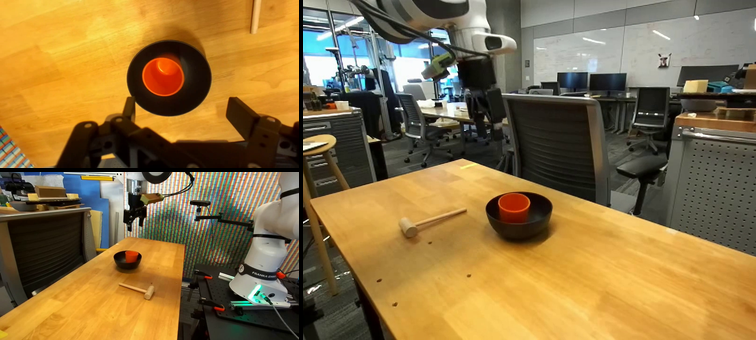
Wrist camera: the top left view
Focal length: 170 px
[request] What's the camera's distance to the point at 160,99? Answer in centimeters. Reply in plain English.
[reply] In this image, the depth of the point at 160,99 is roughly 42.2 cm.
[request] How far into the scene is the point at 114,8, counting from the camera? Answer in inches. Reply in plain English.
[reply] The point at 114,8 lies at roughly 14.0 in from the camera.
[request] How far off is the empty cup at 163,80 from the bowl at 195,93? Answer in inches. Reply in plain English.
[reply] Between the bowl at 195,93 and the empty cup at 163,80, the distance is 3.1 in.
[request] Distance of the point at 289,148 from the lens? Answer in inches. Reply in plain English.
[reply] Relative to the camera, the point at 289,148 sits at a depth of 4.4 in.
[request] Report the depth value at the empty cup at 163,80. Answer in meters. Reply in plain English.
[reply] From where the picture was taken, the empty cup at 163,80 is about 0.389 m away.
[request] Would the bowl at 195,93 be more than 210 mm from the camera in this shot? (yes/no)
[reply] yes
